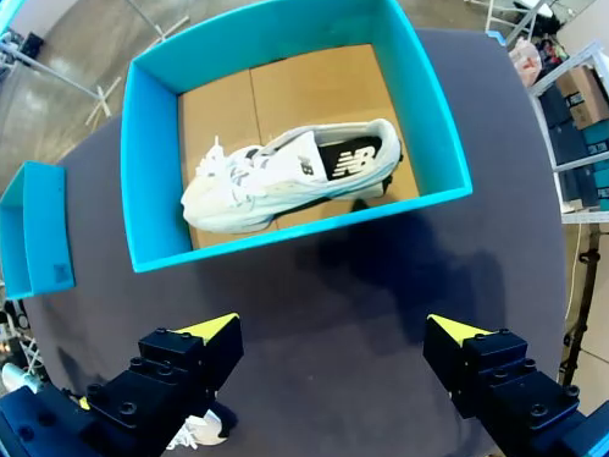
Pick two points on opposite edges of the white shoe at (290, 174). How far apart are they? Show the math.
Actual size ≈ 8.8 cm
Edge pixels: (285, 132), (296, 211)
Apparent size = sqrt((296 - 285)^2 + (211 - 132)^2) = 80 px
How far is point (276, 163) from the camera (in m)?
0.260
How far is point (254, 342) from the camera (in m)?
0.362
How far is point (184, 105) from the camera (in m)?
0.357
